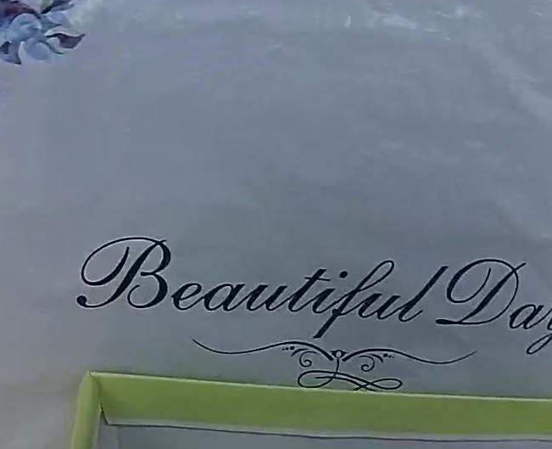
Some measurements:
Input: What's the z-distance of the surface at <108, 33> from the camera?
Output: I'd say 0.162 m.
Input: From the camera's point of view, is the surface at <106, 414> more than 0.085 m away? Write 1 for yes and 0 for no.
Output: 1
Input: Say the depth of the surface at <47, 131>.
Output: I'd say 0.170 m.
